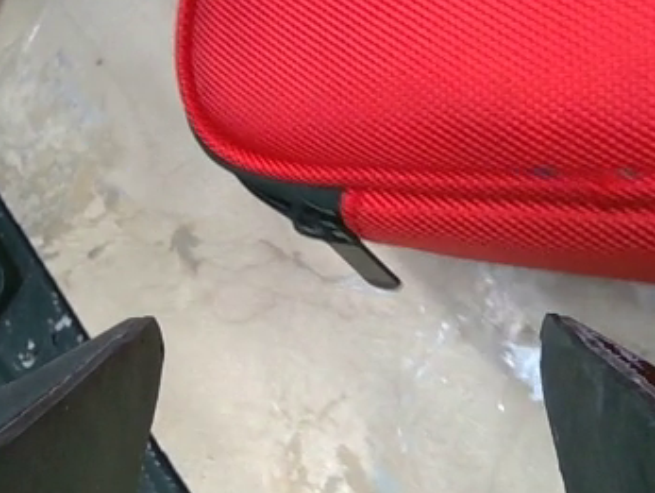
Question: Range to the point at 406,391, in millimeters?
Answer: About 249 mm

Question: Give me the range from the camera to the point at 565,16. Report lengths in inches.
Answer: About 5.0 in

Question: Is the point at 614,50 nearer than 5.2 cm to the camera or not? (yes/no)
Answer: No

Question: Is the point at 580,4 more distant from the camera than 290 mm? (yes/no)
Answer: No

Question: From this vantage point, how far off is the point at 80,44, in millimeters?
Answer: About 373 mm

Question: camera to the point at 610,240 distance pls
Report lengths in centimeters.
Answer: About 13.2 cm

